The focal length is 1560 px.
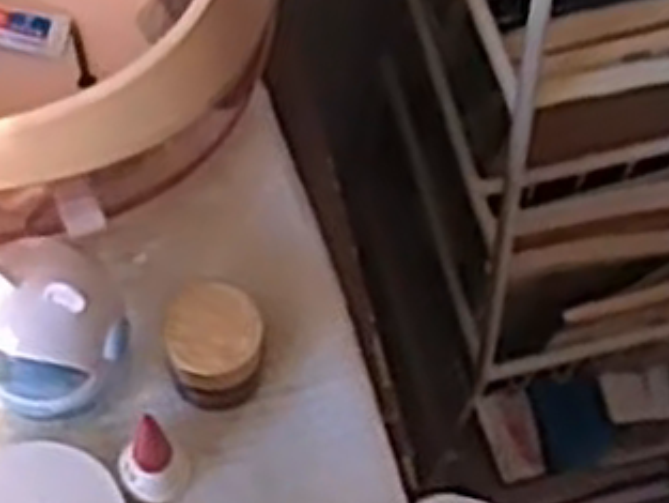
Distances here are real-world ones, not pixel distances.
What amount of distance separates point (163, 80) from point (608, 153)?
452mm

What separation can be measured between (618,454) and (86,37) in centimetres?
71.0

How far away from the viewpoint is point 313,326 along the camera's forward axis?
0.678 metres

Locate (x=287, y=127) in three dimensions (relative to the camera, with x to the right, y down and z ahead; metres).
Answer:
(-0.022, -0.058, 0.726)

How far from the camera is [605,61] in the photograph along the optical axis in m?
0.837

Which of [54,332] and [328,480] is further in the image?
[328,480]

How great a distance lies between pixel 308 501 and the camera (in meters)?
0.662

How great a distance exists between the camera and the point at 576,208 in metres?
0.972

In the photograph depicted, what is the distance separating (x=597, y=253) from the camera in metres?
0.988

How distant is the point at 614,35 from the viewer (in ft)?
2.728

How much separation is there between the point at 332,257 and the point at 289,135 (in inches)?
2.48

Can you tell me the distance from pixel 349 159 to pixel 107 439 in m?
0.606

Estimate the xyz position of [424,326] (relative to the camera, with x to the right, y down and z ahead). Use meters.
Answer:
(0.072, 0.060, 1.275)

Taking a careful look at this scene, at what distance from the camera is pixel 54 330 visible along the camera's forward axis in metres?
0.596

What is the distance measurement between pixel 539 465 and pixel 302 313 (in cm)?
50.9

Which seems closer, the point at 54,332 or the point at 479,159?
the point at 54,332

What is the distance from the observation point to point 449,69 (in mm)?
959

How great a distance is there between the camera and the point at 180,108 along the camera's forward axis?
0.587 m

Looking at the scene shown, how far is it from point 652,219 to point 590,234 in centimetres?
4.1

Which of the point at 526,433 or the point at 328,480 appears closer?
the point at 328,480

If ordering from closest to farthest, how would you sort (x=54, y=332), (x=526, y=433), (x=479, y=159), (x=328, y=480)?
(x=54, y=332) < (x=328, y=480) < (x=479, y=159) < (x=526, y=433)

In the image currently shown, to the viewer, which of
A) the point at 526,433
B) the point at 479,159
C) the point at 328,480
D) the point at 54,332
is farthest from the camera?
the point at 526,433

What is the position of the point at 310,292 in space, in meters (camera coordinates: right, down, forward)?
(-0.010, 0.018, 0.681)
